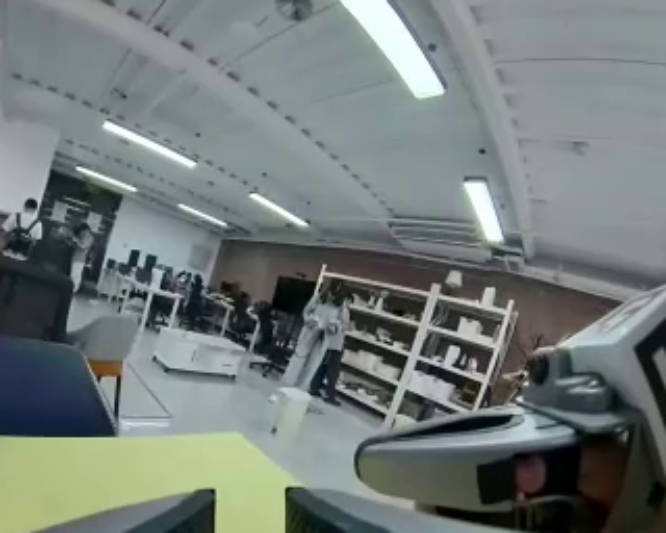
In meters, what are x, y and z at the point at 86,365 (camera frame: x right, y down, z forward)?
(-0.607, 0.227, 0.597)

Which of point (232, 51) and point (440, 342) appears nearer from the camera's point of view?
point (232, 51)

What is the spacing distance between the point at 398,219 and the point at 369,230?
795 millimetres

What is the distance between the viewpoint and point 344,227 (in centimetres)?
568.0

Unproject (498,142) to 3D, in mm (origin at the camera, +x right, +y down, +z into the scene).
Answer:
(1268, -959, 2397)

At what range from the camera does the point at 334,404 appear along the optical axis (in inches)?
168.83

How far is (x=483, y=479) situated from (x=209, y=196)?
18.428ft

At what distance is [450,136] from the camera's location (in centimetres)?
289.6

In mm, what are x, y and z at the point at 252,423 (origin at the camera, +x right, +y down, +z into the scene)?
(-691, 1431, 2562)

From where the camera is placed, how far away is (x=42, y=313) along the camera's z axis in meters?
0.734

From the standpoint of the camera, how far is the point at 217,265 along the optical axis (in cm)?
537.7

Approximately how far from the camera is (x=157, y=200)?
4.876 metres

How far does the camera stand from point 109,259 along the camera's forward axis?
14.319 ft

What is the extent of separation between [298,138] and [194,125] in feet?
4.674

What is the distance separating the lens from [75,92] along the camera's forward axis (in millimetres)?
3008

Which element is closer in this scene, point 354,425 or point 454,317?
point 354,425

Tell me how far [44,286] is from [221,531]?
0.914m

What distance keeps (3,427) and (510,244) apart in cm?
501.7

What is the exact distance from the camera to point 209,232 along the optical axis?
17.356 feet

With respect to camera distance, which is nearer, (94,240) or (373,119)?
(373,119)

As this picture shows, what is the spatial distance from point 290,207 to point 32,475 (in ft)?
17.228

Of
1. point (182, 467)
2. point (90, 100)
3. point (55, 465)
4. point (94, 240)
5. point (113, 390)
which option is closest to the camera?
point (55, 465)

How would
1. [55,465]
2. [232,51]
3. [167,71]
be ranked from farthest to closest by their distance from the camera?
[167,71]
[232,51]
[55,465]
